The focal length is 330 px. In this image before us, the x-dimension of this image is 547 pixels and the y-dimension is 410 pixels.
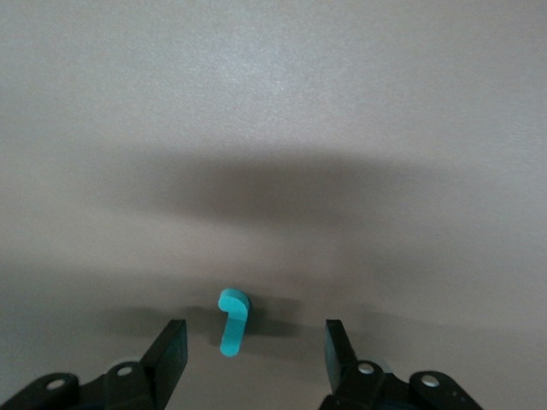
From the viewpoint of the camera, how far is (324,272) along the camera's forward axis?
16.3cm

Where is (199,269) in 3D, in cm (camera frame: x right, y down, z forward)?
(-3.8, 3.0, 16.3)

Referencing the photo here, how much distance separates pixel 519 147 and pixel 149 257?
18.0 cm

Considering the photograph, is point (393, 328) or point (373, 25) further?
point (393, 328)

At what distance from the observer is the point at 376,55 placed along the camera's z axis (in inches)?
5.52

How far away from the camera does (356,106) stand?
14.5 centimetres

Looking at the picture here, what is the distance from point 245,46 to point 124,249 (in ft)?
0.361

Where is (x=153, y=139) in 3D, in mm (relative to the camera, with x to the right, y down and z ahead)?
(-55, -31, 149)

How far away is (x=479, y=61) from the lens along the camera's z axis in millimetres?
140

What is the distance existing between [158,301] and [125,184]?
2.39 inches

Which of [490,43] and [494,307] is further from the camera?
[494,307]

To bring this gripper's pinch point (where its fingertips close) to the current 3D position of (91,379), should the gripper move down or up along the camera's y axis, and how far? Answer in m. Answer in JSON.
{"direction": "down", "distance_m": 0.031}

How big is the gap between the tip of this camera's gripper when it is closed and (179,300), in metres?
0.042

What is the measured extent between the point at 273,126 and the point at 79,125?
8.7 centimetres

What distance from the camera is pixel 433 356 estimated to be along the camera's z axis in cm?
17.3

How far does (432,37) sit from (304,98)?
0.194 ft

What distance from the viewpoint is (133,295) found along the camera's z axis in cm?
16.6

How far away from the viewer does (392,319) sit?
0.168m

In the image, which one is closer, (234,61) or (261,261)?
(234,61)

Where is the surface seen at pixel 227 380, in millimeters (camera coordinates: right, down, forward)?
(-26, 93, 177)

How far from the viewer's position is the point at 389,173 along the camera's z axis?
152 millimetres

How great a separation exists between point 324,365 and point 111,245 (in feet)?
0.410

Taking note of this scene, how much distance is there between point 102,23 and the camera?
13.8 centimetres

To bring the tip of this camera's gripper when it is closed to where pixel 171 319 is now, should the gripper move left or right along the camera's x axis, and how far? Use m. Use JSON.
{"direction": "left", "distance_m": 0.043}

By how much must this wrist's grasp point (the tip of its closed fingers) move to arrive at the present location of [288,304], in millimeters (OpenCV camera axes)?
(17, -14, 3)
